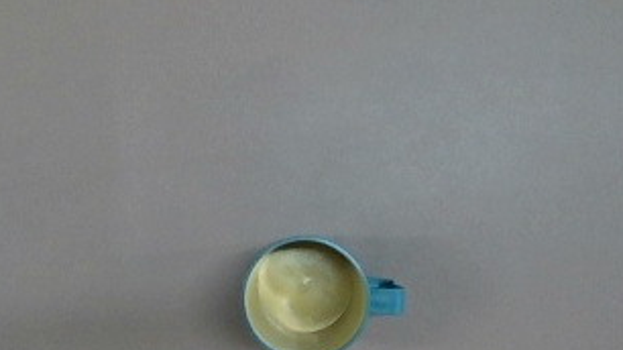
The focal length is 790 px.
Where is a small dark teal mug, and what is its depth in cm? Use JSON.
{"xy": [306, 300], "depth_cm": 59.9}
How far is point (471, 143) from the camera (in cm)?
59.3
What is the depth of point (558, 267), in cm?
59.9
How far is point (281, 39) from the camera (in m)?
0.589
